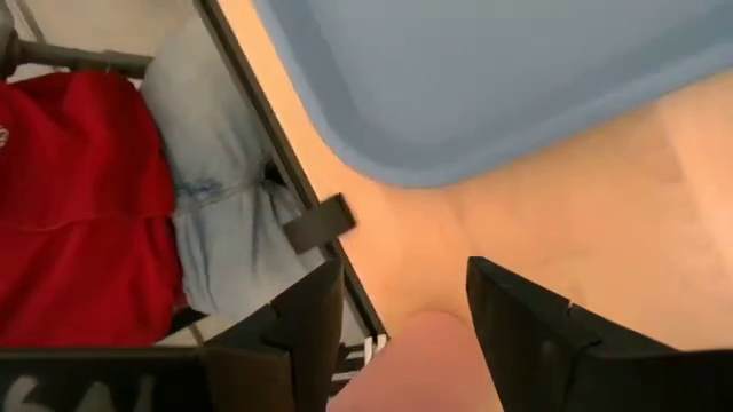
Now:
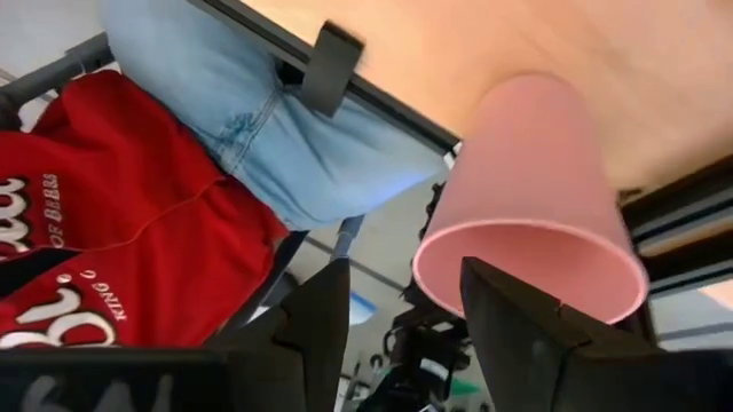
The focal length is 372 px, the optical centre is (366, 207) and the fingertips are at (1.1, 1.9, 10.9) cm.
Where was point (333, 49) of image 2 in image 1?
[330, 212]
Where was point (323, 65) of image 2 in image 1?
[316, 216]
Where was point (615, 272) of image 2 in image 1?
out of view
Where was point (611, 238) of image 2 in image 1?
out of view
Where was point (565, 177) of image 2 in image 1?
out of view
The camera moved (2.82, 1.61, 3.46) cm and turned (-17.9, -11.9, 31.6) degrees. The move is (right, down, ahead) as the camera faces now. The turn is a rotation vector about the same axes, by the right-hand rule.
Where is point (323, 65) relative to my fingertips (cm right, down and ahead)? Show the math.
Same point in image 1: (316, 216)
Lens distortion: small
Corrected for the turn = (316, 216) rotated by (17.9, 11.9, -31.6) degrees = (370, 107)
Disparity in x = 370 - 323 = 47 px
Pixels from centre = 370 - 366 = 4 px
Depth = (focal length * move right - pixels from centre * move ahead) / disparity = (372 * 2.82 - 4 * 3.46) / 47 = (1049.04 - 13.84) / 47 = 1035.2 / 47 = 22.0 cm
Right of the camera = (x - centre x) * depth / focal length = (323 - 366) * 22.0 / 372 = -2.5 cm
Down from the camera = (y - centre y) * depth / focal length = (65 - 207) * 22.0 / 372 = -8.4 cm
From the fingertips = (right, down, depth) - fingertips = (-2.5, -8.4, 22.0) - (1.1, 1.9, 10.9) = (-3.6, -10.3, 11.1) cm
Between the fingers? no
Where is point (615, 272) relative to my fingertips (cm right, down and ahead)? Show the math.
Same point in image 1: out of view, so can't triangulate
Depth by eye ≈ 14.4 cm
Right of the camera = (x - centre x) * depth / focal length = (615 - 366) * 14.4 / 372 = 9.6 cm
Down from the camera = (y - centre y) * depth / focal length = (272 - 207) * 14.4 / 372 = 2.5 cm
From the fingertips = (right, down, depth) - fingertips = (9.6, 2.5, 14.4) - (1.1, 1.9, 10.9) = (8.5, 0.6, 3.5) cm
Between the fingers? no
